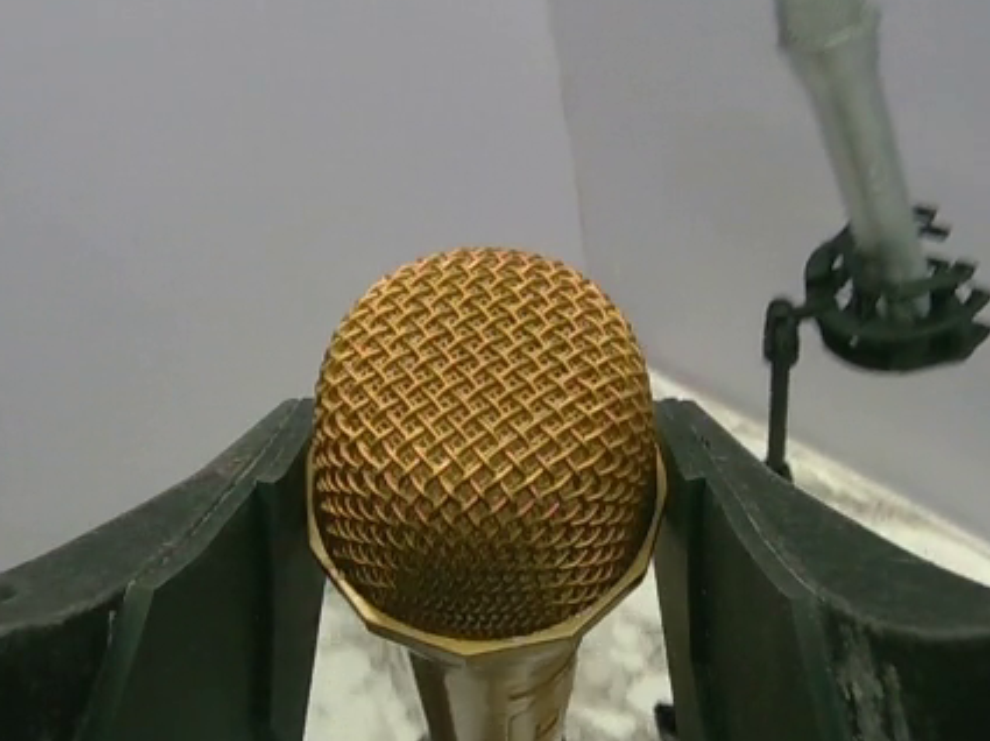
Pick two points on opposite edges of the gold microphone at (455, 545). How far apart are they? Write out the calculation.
Actual size ~ 4.1 cm
Opposite edges: (313, 545), (653, 545)
Apparent size = 653 - 313 = 340 px
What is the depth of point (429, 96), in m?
0.705
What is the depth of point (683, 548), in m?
0.120
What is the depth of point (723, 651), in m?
0.099
